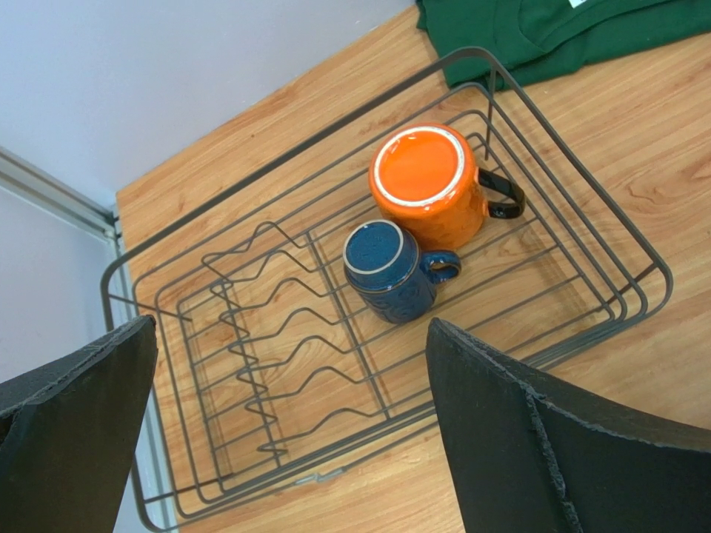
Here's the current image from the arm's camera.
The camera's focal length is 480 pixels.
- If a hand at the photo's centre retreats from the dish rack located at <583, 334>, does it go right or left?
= left
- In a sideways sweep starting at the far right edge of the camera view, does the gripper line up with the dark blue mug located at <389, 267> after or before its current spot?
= before
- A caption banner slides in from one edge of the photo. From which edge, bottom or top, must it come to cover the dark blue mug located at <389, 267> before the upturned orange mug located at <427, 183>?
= bottom
